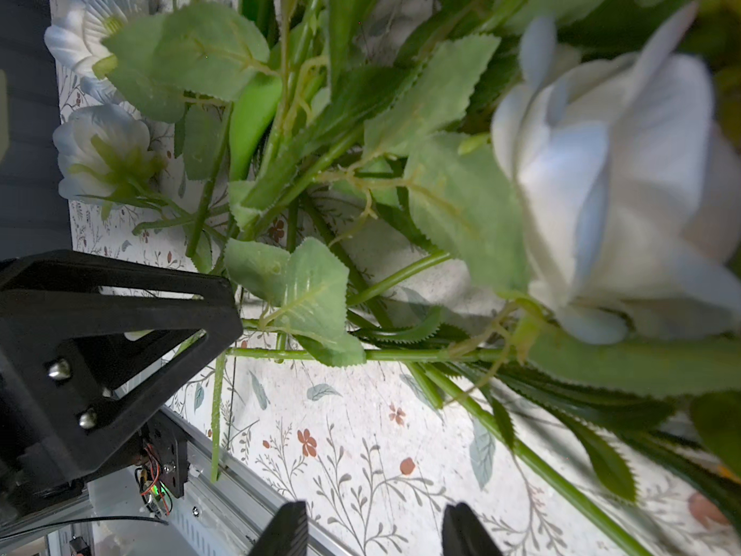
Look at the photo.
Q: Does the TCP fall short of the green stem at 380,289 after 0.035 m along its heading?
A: yes
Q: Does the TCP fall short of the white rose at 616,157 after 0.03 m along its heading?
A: no
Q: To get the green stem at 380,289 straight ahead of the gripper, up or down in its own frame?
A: up
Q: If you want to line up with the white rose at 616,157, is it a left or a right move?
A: right
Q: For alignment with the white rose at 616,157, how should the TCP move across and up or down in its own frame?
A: right by 0.045 m, up by 0.082 m
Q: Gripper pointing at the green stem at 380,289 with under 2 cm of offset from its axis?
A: no
